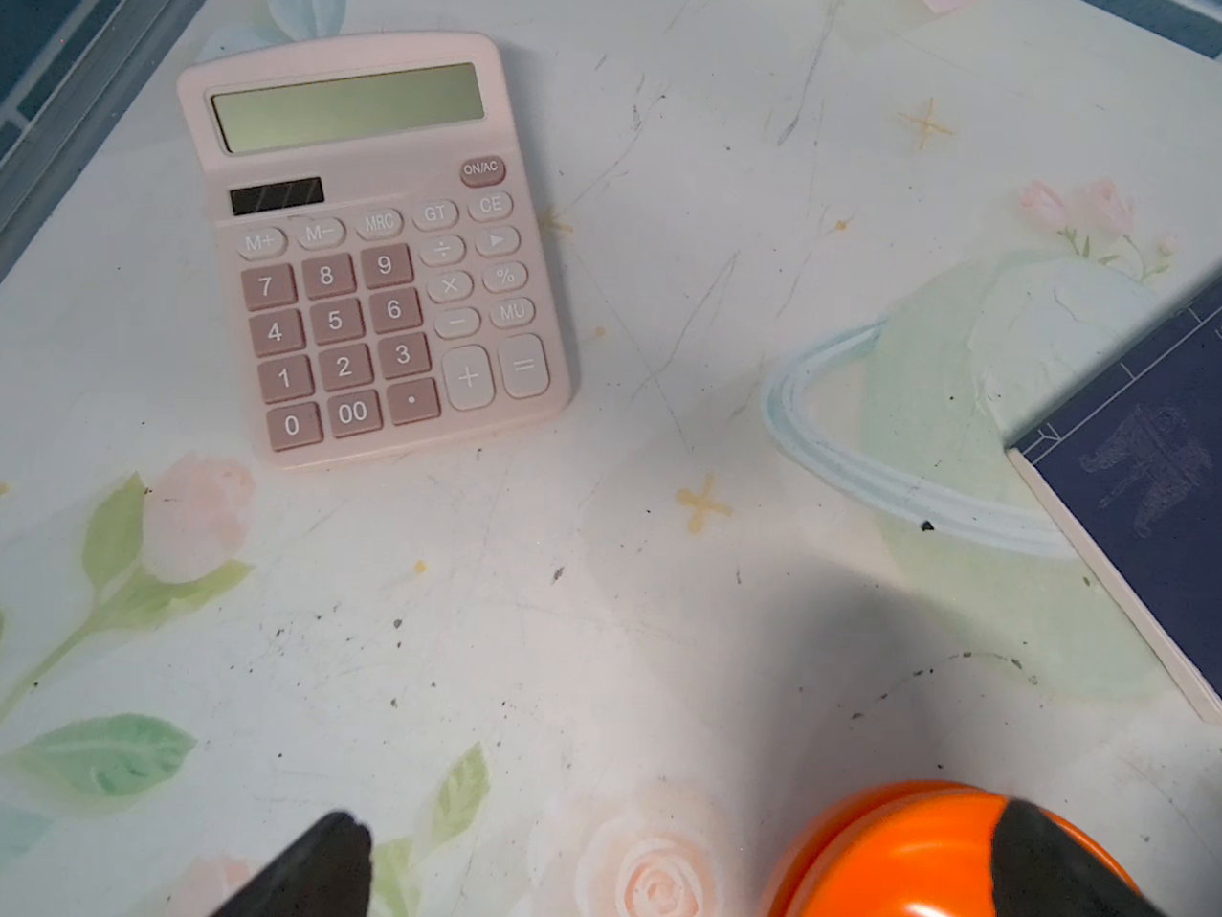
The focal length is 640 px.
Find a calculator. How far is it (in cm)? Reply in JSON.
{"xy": [355, 137], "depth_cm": 24.9}
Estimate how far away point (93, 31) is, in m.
0.319
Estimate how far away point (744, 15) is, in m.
0.323
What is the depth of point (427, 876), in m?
0.219
